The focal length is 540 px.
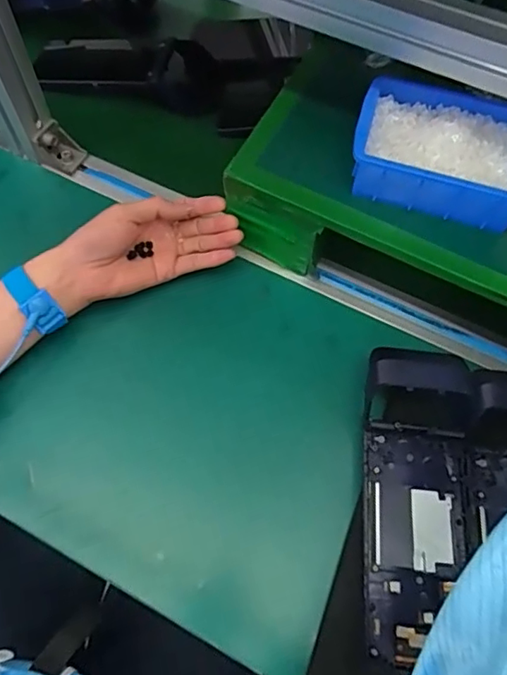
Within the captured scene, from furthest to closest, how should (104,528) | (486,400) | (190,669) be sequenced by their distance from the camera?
(190,669)
(104,528)
(486,400)

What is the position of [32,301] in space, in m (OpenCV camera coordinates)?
(-0.185, -0.033, 0.450)

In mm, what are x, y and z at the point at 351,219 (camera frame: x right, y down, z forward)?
(81, -100, 440)

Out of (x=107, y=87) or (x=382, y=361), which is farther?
(x=107, y=87)

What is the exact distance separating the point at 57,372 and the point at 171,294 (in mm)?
121

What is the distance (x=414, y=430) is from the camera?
455 millimetres

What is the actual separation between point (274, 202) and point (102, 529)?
320 millimetres

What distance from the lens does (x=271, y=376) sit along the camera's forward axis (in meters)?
0.511

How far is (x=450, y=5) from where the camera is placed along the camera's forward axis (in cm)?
38.2

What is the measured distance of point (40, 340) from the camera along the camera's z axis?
1.563 ft

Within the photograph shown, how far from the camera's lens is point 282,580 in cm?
49.7

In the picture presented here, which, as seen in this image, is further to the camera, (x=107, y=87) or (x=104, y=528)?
(x=107, y=87)

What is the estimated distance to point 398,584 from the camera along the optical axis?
1.386ft

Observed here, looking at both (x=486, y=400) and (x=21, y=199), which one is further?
(x=21, y=199)

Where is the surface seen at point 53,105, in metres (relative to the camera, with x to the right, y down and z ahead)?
(-0.236, -0.276, 0.606)

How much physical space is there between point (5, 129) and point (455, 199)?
44.8cm

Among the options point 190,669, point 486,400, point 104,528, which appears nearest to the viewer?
point 486,400

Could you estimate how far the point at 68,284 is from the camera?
18.40 inches

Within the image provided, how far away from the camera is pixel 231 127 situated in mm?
592

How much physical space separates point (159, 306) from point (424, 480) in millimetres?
270

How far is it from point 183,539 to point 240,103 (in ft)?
1.497

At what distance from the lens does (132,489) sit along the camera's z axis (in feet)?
1.645

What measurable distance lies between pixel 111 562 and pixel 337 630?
196 mm
